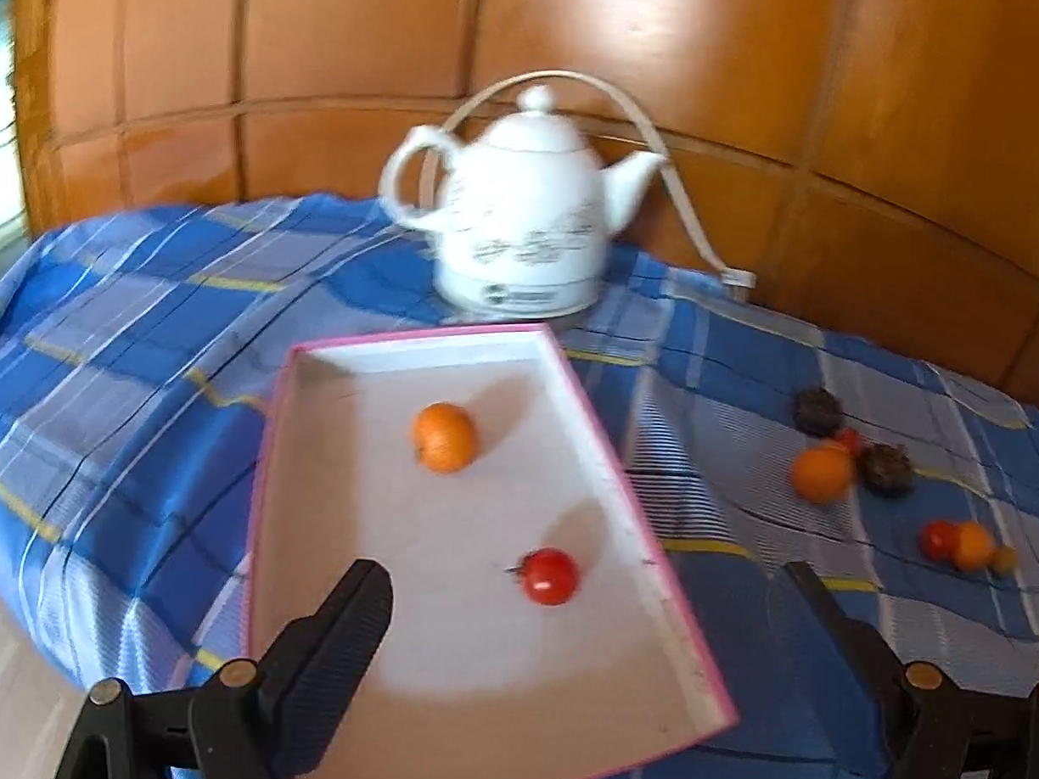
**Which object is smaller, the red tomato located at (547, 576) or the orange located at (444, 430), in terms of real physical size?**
red tomato

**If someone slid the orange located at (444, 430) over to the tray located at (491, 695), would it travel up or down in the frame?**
down

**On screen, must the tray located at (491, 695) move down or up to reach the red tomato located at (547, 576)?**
up

